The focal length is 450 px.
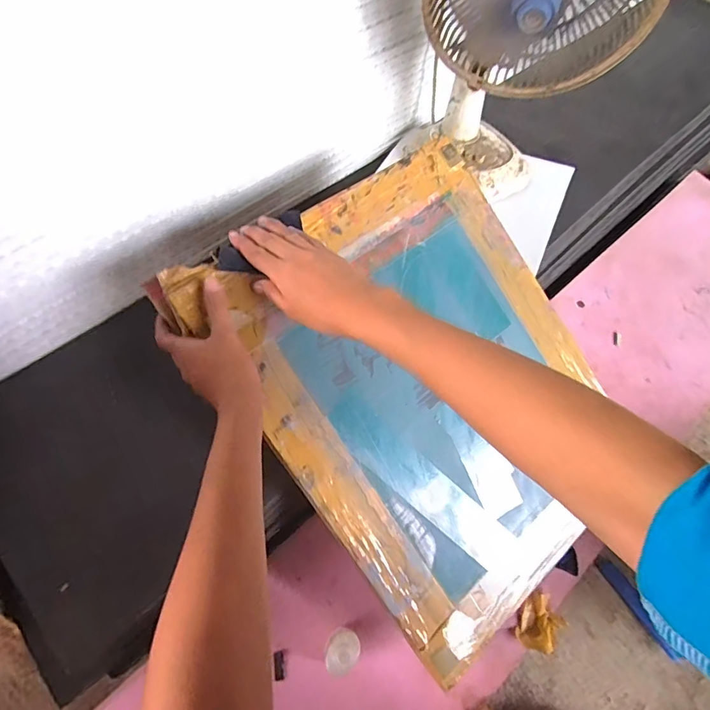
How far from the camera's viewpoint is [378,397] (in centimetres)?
44.5

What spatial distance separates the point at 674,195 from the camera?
87.3 cm

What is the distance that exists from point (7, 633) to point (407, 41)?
30.29 inches

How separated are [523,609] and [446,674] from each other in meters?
0.141

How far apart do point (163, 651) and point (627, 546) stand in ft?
0.772

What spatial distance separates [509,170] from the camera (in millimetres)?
604

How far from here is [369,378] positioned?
1.456 ft

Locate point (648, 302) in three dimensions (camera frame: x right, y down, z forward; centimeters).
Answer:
(48.9, -8.7, 75.0)

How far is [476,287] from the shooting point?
1.643 ft

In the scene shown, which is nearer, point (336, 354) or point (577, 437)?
point (577, 437)

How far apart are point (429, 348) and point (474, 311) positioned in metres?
0.223

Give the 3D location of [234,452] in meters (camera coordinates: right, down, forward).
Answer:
(-0.082, 0.066, 0.305)

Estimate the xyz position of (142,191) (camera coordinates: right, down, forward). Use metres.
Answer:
(-0.220, -0.169, 0.464)

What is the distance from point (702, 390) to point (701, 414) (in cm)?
3.8

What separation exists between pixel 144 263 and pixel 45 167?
0.139 metres

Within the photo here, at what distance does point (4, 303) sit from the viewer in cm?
44.0

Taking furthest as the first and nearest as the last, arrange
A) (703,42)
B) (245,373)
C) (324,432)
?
(703,42), (324,432), (245,373)

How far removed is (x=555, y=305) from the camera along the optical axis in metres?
0.738

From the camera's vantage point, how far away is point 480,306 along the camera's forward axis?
1.647 ft

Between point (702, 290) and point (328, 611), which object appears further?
point (702, 290)

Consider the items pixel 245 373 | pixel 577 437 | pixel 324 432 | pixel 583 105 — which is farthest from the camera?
pixel 583 105

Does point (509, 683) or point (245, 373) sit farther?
point (509, 683)

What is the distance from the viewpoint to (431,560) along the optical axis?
0.444 metres
